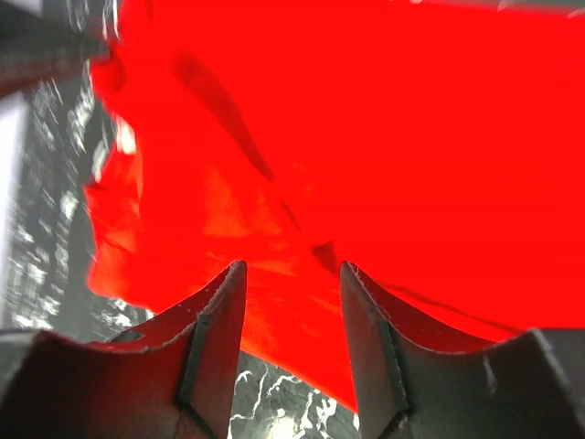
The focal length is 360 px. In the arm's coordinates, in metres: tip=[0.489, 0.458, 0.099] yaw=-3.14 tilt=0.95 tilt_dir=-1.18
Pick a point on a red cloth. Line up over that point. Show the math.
Red cloth: at (415, 132)
Where the gripper would land: (354, 253)
Offset right in the picture ≈ 0.037 m
Offset up in the picture ≈ 0.069 m
Picture right, in the arm's axes = (cos(yaw), sin(yaw)) = (cos(-3.14), sin(-3.14)) = (-1.000, -0.002)
Picture up, in the arm's axes = (-sin(yaw), cos(yaw)) = (0.002, -1.000)
Move = offset right × picture right + offset up × picture up = 0.037 × (-1.000, -0.002) + 0.069 × (0.002, -1.000) = (-0.037, -0.069) m
New position = tip + move = (0.489, 0.458) + (-0.037, -0.069) = (0.452, 0.389) m
Length of the move = √((-0.037)² + (-0.069)²) = 0.078 m
Lined up already (within 0.02 m)? 0.078 ≥ 0.02, so no
